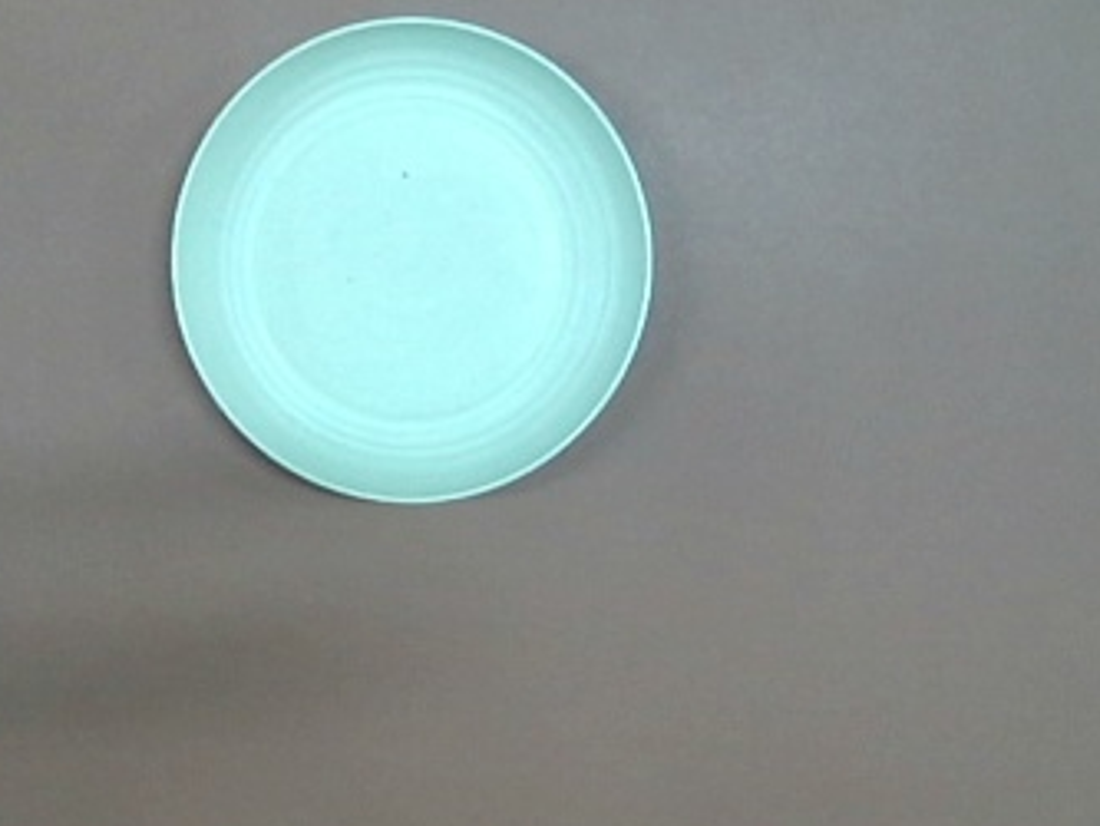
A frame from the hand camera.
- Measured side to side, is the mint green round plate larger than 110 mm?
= Yes.
